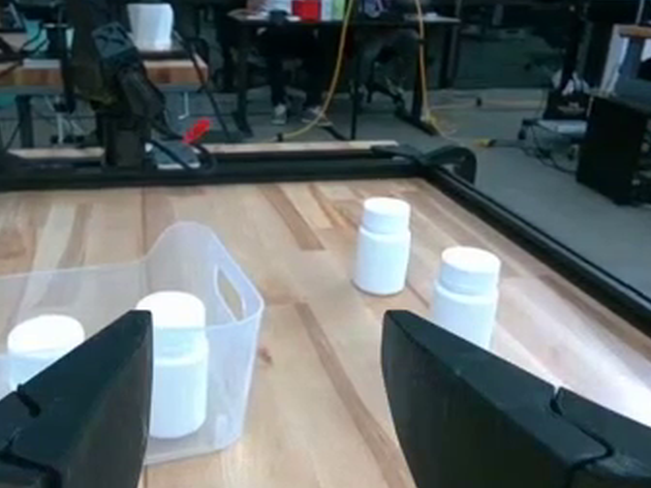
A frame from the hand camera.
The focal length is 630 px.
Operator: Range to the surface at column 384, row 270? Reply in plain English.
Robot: The estimated depth of the surface at column 384, row 270 from the camera is 51.7 cm.
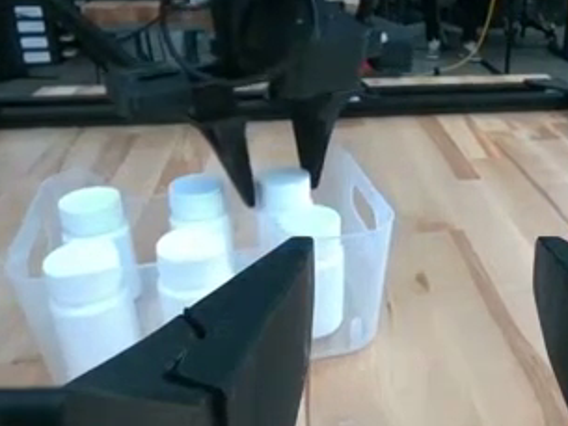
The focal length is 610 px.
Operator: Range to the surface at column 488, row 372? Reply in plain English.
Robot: The estimated depth of the surface at column 488, row 372 from the camera is 33.5 cm.
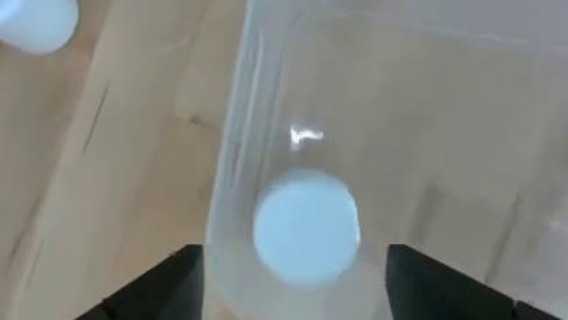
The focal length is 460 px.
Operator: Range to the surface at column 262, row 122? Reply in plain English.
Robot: The estimated depth of the surface at column 262, row 122 from the camera is 22.8 cm.
